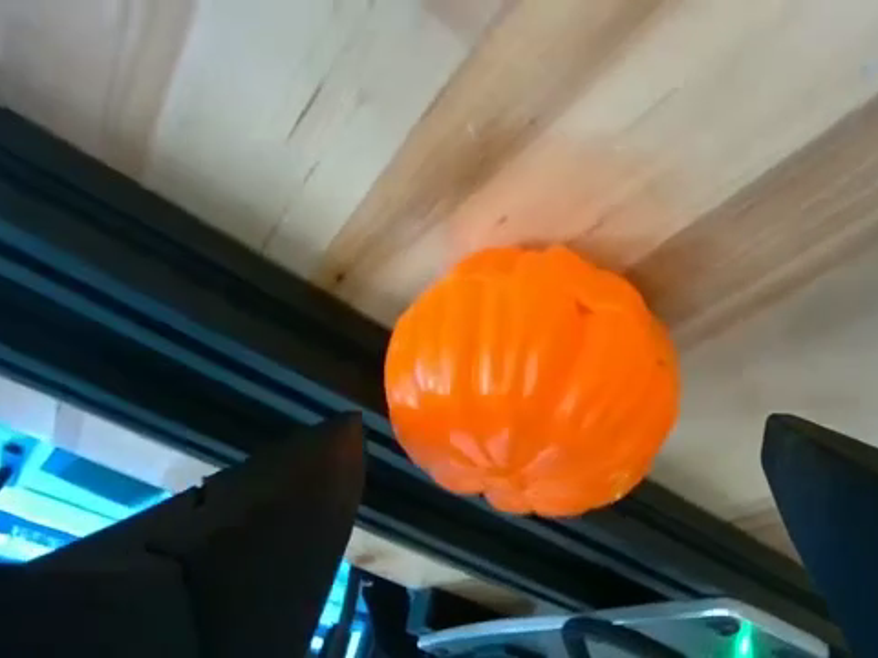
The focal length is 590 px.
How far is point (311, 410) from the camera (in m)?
0.132
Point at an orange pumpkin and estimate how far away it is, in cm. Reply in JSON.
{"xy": [535, 381], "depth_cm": 8.9}
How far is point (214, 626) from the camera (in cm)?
6.2
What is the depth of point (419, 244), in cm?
11.8
